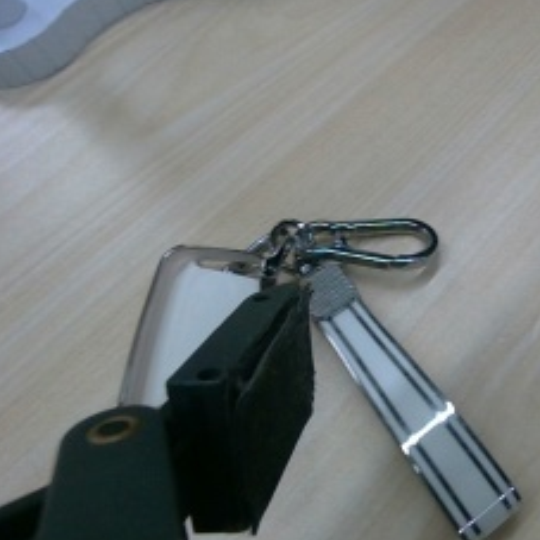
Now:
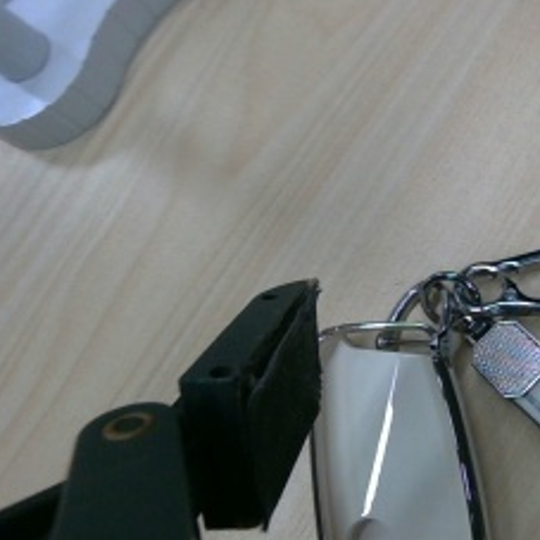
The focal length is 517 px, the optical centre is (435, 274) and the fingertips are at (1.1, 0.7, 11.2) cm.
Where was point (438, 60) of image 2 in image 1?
[338, 80]
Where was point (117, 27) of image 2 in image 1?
[88, 9]
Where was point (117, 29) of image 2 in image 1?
[88, 11]
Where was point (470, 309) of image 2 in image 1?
[304, 251]
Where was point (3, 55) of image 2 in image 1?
out of view
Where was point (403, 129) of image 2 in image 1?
[296, 123]
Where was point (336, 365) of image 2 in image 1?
[181, 280]
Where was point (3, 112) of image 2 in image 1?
out of view
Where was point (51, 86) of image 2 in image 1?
[14, 38]
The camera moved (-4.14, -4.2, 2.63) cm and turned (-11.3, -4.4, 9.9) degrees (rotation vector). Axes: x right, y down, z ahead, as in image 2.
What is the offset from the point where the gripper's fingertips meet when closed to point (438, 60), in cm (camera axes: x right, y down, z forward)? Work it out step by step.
Match in image 1: (338, 80)
Lens distortion: small
Corrected for the turn = (338, 80) rotated by (11.3, 4.4, -9.9) degrees = (328, -24)
Parallax in x = 328 - 438 = -110 px
Pixels from centre = 328 - 435 = -107 px
Depth = (focal length * move right - pixels from centre * move ahead) / parallax = (517 * (-4.14) - (-107) * 2.63) / (-110) = (-2140.38 - (-281.41)) / (-110) = -1858.97 / (-110) = 16.9 cm
Right of the camera = (x - centre x) * depth / focal length = (438 - 435) * 16.9 / 517 = 0.1 cm
Down from the camera = (y - centre y) * depth / focal length = (60 - 274) * 16.9 / 517 = -7.0 cm
From the fingertips = (right, down, depth) - fingertips = (0.1, -7.0, 16.9) - (1.1, 0.7, 11.2) = (-1.0, -7.7, 5.7) cm
If I closed now, would that point be between the fingertips? no
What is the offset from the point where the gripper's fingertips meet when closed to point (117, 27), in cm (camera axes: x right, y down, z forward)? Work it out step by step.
Match in image 1: (88, 9)
Lens distortion: small
Corrected for the turn = (88, 9) rotated by (11.3, 4.4, -9.9) degrees = (56, -48)
Parallax in y = -48 - 27 = -75 px
Pixels from centre = -48 - 274 = -322 px
Depth = (focal length * move down - pixels from centre * move ahead) / parallax = (517 * (-4.2) - (-322) * 2.63) / (-75) = (-2171.4 - (-846.86)) / (-75) = -1324.54 / (-75) = 17.7 cm
Right of the camera = (x - centre x) * depth / focal length = (117 - 435) * 17.7 / 517 = -10.9 cm
Down from the camera = (y - centre y) * depth / focal length = (27 - 274) * 17.7 / 517 = -8.5 cm
From the fingertips = (right, down, depth) - fingertips = (-10.9, -8.5, 17.7) - (1.1, 0.7, 11.2) = (-12.0, -9.2, 6.5) cm
If I closed now, would that point be between the fingertips? no
